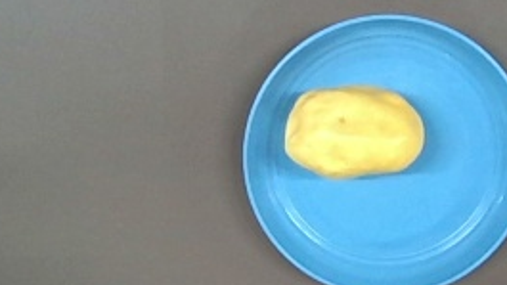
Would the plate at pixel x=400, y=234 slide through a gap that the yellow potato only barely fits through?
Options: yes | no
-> no
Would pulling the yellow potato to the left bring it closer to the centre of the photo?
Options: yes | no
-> yes
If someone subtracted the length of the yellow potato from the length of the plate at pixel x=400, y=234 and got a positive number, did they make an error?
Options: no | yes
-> no
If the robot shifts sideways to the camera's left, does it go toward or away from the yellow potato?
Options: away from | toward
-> away from
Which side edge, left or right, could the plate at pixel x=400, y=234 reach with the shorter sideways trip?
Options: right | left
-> right
